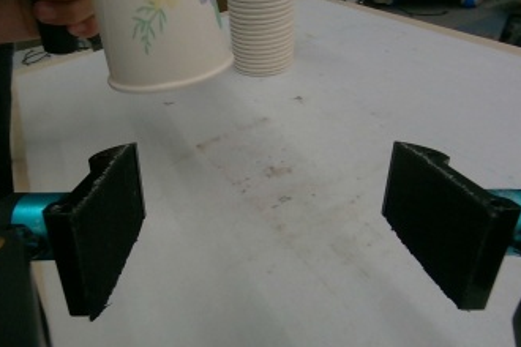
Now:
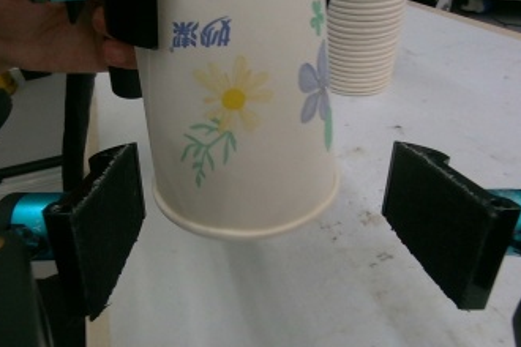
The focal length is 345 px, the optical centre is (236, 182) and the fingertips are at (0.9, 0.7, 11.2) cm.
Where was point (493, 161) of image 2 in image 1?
[372, 117]
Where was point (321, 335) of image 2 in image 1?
[232, 265]
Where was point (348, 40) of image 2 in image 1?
[248, 26]
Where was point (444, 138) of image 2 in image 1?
[335, 102]
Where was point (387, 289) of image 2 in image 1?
[286, 222]
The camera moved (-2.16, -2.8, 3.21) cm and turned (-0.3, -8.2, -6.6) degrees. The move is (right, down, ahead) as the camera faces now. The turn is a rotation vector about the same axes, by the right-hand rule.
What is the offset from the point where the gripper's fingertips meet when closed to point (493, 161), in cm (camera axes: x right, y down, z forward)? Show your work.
In image 1: (372, 117)
Lens distortion: small
With the camera's turn undone = (372, 117) rotated by (0.3, 8.2, 6.6) degrees = (440, 131)
Parallax in x = 440 − 493 = -53 px
Pixels from centre = 440 − 236 = 204 px
Depth = (focal length × move right − pixels from centre × move ahead) ÷ parallax = (345 × (-2.16) − 204 × 3.21) ÷ (-53) = (-745.2 − 654.84) ÷ (-53) = -1400.04 ÷ (-53) = 26.4 cm
Right of the camera ≈ 19.9 cm
Down from the camera ≈ -1.6 cm
Offset = (right, down, depth) − fingertips = (19.9, -1.6, 26.4) − (0.9, 0.7, 11.2) = (19.0, -2.3, 15.2) cm
Would closing now pinch that exact spot? no
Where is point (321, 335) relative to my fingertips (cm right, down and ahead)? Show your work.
In image 1: (232, 265)
Lens distortion: small
With the camera's turn undone = (232, 265) rotated by (0.3, 8.2, 6.6) degrees = (272, 265)
Parallax in y = 265 − 335 = -70 px
Pixels from centre = 265 − 182 = 83 px
Depth = (focal length × move down − pixels from centre × move ahead) ÷ parallax = (345 × (-2.8) − 83 × 3.21) ÷ (-70) = (-966 − 266.43) ÷ (-70) = -1232.43 ÷ (-70) = 17.6 cm
Right of the camera = (x − centre x) × depth ÷ focal length = (321 − 236) × 17.6 ÷ 345 = 4.3 cm
Down from the camera = (y − centre y) × depth ÷ focal length = (335 − 182) × 17.6 ÷ 345 = 7.8 cm
Offset = (right, down, depth) − fingertips = (4.3, 7.8, 17.6) − (0.9, 0.7, 11.2) = (3.4, 7.1, 6.4) cm
Would closing now pinch that exact spot? no
